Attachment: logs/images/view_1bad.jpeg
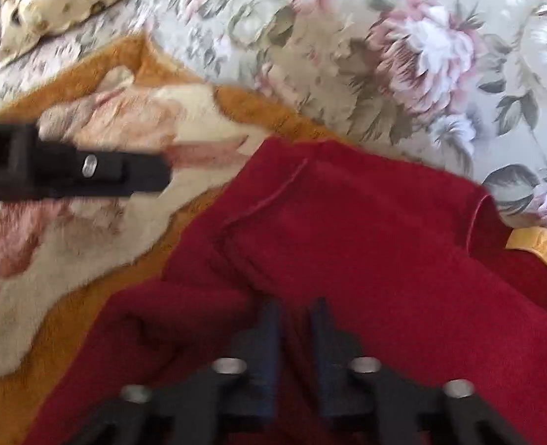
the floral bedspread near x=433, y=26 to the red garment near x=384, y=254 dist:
15 cm
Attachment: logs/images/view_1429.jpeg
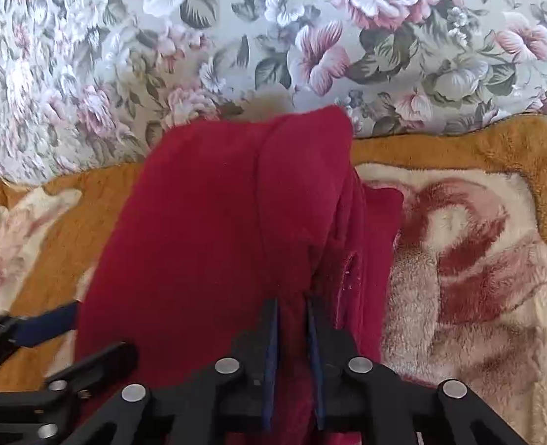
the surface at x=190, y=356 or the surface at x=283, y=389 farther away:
The surface at x=190, y=356
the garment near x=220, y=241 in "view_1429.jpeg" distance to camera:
16 cm
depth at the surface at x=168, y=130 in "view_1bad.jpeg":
26 cm
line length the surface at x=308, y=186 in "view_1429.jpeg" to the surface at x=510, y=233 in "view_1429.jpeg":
15 cm
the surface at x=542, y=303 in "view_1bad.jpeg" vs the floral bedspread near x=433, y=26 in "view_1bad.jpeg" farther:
The floral bedspread near x=433, y=26 in "view_1bad.jpeg"
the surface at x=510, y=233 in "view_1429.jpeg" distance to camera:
16 cm
